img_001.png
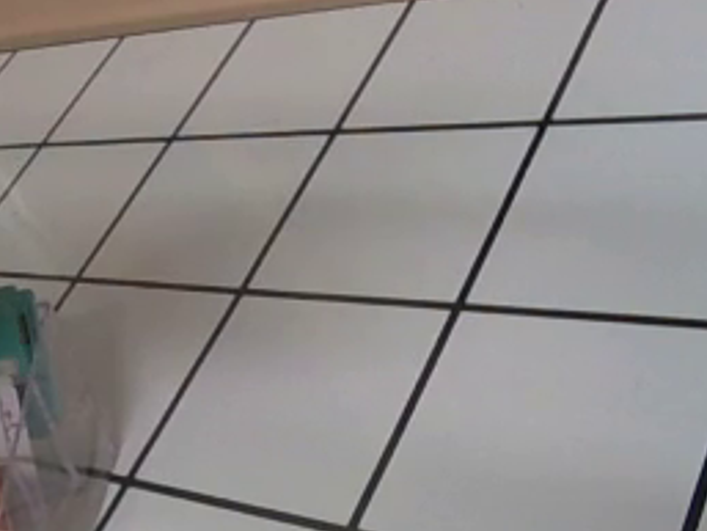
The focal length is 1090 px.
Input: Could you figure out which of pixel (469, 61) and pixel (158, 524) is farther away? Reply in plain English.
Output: Seen from the camera, of pixel (469, 61) and pixel (158, 524) the further one is pixel (469, 61).
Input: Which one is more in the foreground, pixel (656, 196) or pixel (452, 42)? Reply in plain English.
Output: Of pixel (656, 196) and pixel (452, 42), the lower depth value goes to pixel (656, 196).
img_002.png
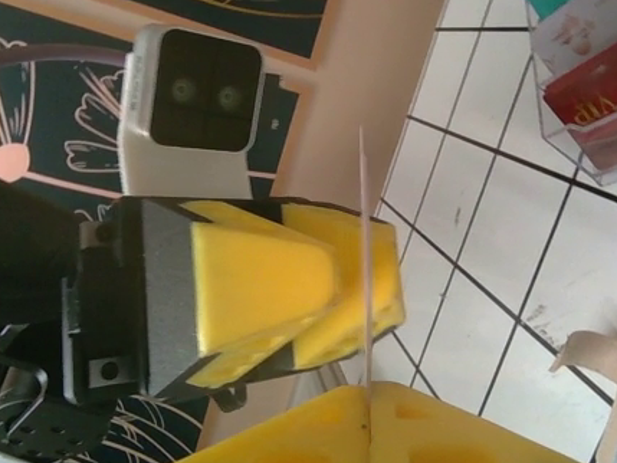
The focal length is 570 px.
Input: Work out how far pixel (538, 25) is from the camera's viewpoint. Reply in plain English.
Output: The z-distance from the camera to pixel (538, 25) is 31.8 cm.
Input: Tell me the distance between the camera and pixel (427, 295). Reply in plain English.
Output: The camera's distance to pixel (427, 295) comes out to 50.4 cm.
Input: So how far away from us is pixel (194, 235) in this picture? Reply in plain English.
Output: Pixel (194, 235) is at a depth of 15.1 cm.
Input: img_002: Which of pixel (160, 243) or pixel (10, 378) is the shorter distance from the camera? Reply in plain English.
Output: Out of pixel (160, 243) and pixel (10, 378), closest to the camera is pixel (160, 243).
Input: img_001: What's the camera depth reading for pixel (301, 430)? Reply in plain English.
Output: The depth of pixel (301, 430) is 39.7 cm.
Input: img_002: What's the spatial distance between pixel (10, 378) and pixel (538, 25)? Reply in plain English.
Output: The vector from pixel (10, 378) to pixel (538, 25) has a length of 34.2 cm.
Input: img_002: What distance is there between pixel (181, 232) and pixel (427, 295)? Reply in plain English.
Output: The distance separating pixel (181, 232) and pixel (427, 295) is roughly 38.0 cm.
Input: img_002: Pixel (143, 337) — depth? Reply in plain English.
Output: The depth of pixel (143, 337) is 19.0 cm.
